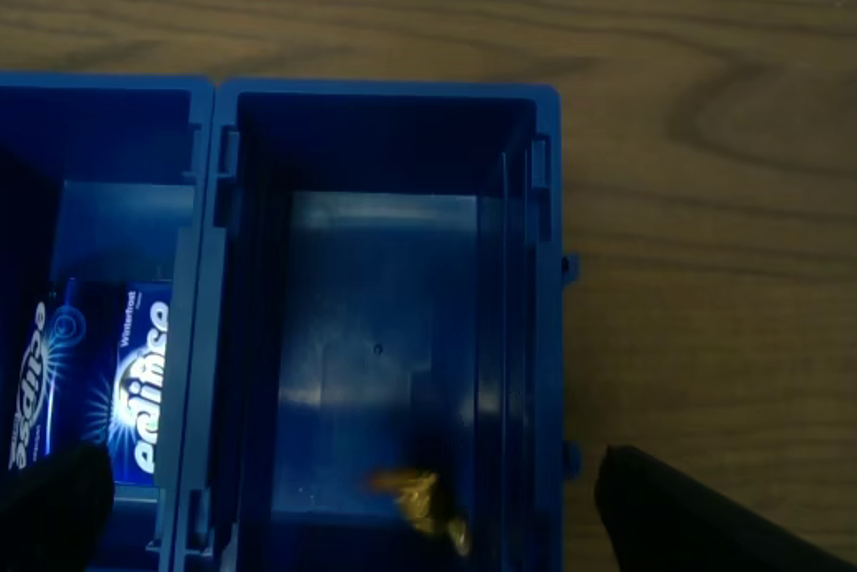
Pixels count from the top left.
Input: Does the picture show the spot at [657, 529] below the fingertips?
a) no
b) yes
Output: b
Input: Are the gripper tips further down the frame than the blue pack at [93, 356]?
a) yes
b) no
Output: a
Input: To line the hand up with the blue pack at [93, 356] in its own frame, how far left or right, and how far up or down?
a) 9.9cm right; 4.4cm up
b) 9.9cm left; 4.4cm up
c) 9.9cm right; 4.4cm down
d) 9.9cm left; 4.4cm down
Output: d
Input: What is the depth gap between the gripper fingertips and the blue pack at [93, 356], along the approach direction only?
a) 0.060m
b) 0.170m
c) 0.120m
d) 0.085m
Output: d
